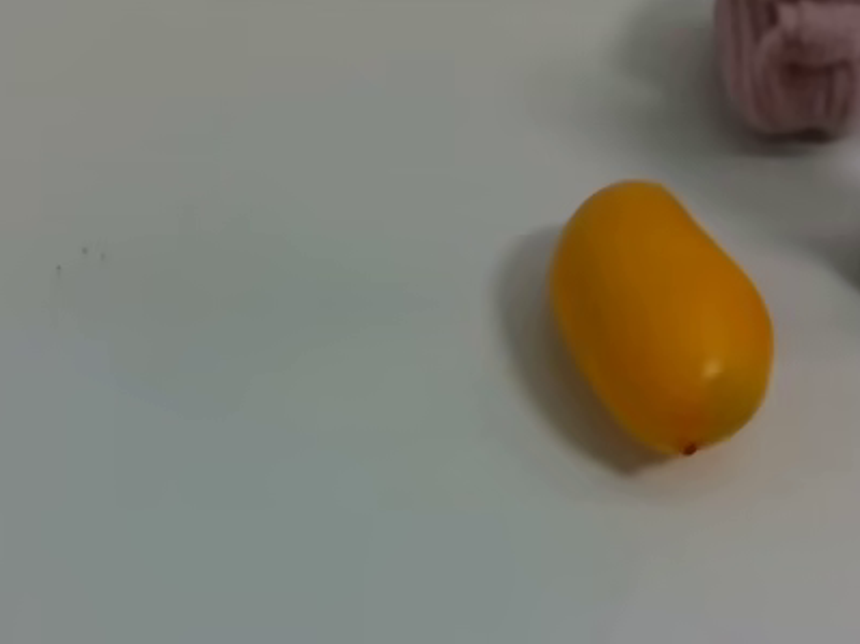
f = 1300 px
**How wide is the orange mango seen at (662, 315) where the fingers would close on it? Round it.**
~6 cm.

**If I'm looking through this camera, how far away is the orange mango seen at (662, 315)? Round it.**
~44 cm.

